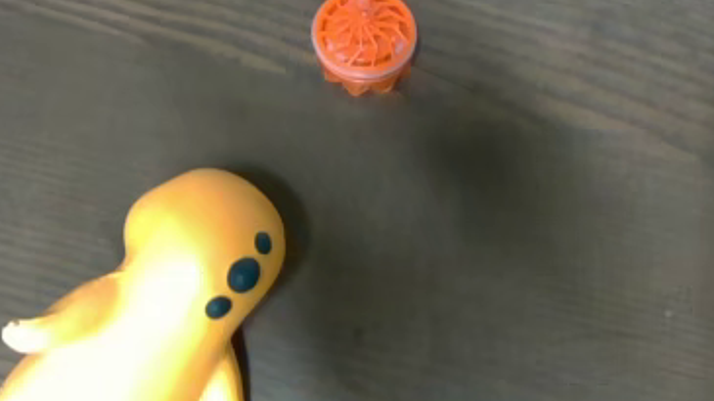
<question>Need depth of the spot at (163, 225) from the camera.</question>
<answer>0.244 meters.</answer>
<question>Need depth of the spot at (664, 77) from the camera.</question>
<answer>0.336 meters.</answer>
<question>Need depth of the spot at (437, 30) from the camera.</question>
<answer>0.347 meters.</answer>
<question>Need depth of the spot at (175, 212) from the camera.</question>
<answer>0.246 meters.</answer>
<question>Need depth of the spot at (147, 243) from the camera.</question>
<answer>0.243 meters.</answer>
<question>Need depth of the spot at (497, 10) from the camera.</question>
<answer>0.351 meters.</answer>
